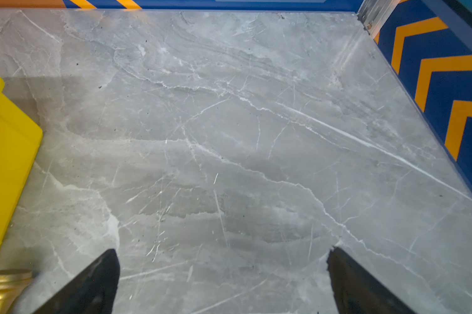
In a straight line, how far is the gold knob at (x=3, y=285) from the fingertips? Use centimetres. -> 17.2
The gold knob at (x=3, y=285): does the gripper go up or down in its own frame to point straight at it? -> down
